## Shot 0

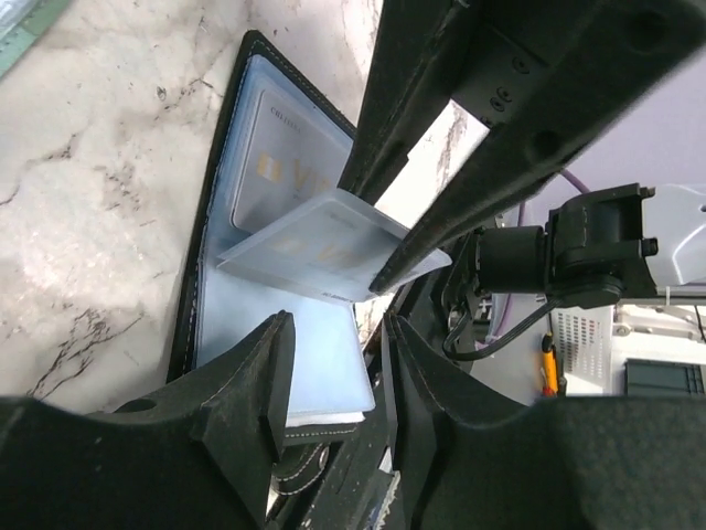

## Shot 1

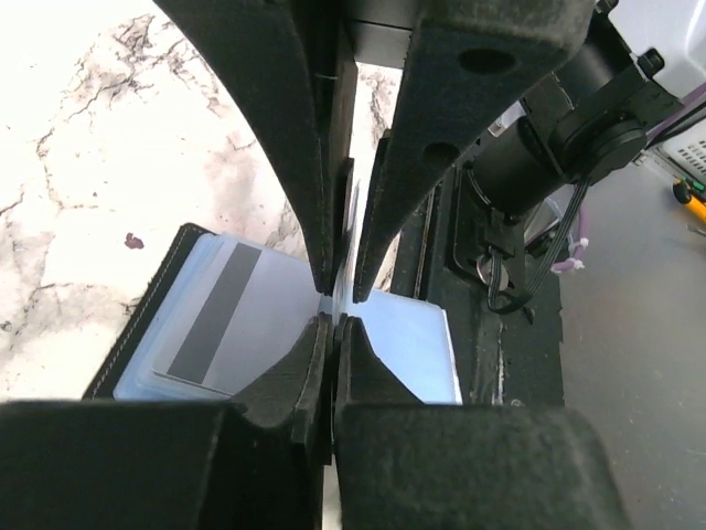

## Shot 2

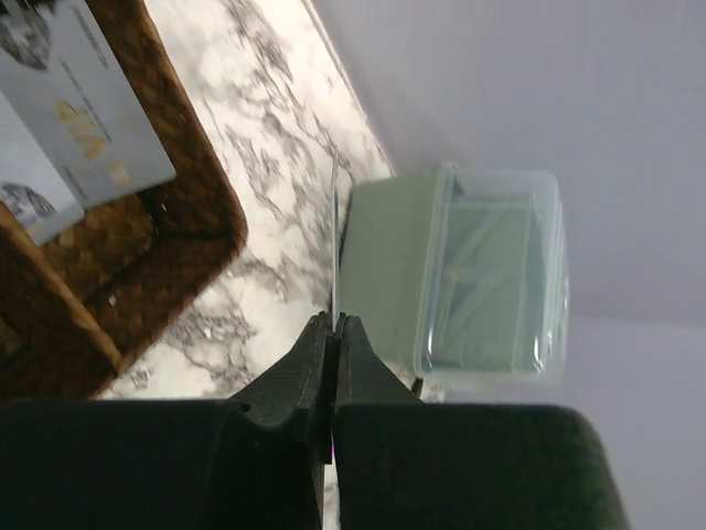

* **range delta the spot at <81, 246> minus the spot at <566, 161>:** -28.0 cm
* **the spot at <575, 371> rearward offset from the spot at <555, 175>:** 28.6 cm
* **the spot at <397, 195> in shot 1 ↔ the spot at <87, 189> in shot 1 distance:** 17.3 cm
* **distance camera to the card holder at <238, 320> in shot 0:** 16.1 cm
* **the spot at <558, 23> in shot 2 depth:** 37.0 cm
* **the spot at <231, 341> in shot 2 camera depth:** 33.8 cm
